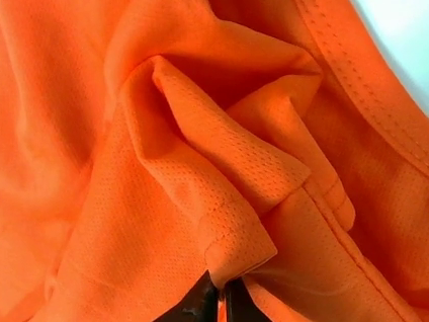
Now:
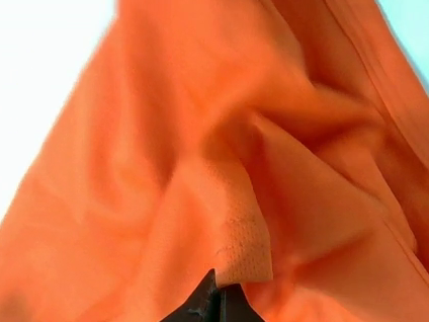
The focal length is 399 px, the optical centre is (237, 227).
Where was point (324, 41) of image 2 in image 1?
out of view
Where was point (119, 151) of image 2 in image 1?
[24, 119]
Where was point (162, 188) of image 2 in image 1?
[75, 160]
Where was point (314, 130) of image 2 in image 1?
[233, 79]
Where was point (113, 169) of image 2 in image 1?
[21, 141]
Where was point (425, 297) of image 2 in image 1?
[369, 272]
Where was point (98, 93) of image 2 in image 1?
out of view
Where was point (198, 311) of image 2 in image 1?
on the gripper
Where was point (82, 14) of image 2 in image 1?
out of view
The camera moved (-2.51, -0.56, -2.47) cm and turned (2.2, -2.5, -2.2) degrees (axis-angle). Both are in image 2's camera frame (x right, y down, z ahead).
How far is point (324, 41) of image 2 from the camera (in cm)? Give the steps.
Same point in image 1: out of view, so can't triangulate
Estimated depth ≈ 15.6 cm
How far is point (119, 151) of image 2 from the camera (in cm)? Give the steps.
Same point in image 1: (24, 119)
Lens distortion: small
Corrected for the turn = (24, 119) rotated by (-2.2, 2.5, 2.2) degrees = (52, 130)
Parallax in x = 52 - 119 = -67 px
Pixels from centre = 52 - 237 = -185 px
Depth = (focal length * move right - pixels from centre * move ahead) / parallax = (399 * (-2.51) - (-185) * (-2.47)) / (-67) = (-1001.49 - 456.95) / (-67) = -1458.44 / (-67) = 21.8 cm
